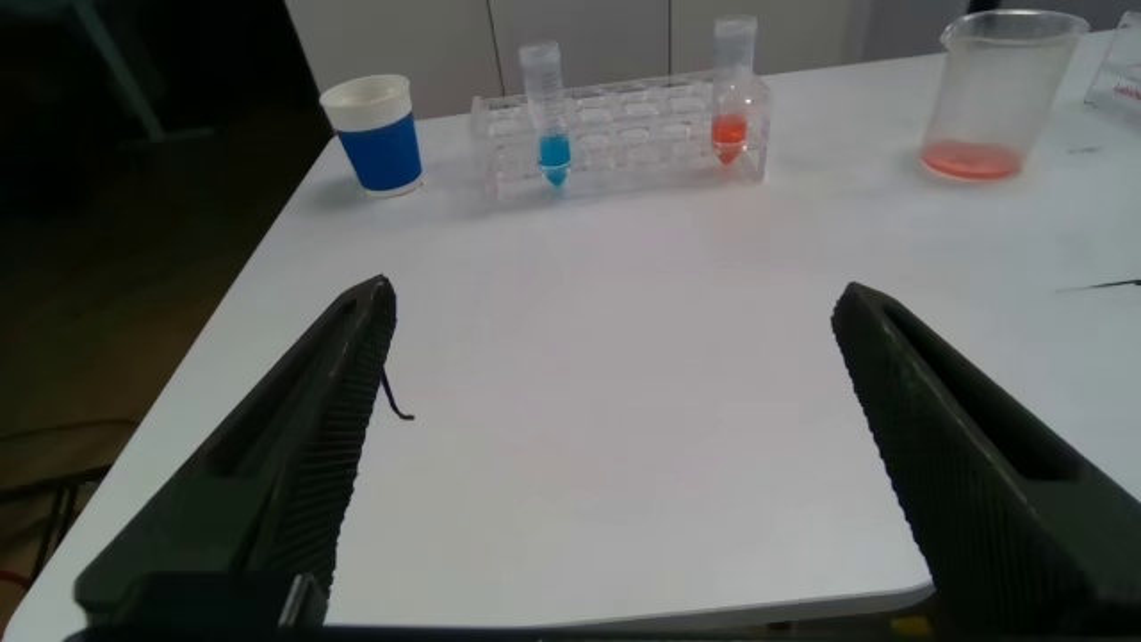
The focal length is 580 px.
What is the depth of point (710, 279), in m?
0.389
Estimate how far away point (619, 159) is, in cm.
47.3
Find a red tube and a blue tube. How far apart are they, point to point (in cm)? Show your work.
Red tube: at (731, 98), depth ≈ 45.4 cm
Blue tube: at (546, 123), depth ≈ 46.5 cm
Difference across the image ≈ 14.8 cm
Depth difference = 46.5 - 45.4 = 1.1 cm
Total distance = √(difference across the image² + depth difference²) = √(14.8² + 1.1²) = 14.8 cm
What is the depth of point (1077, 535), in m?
0.064
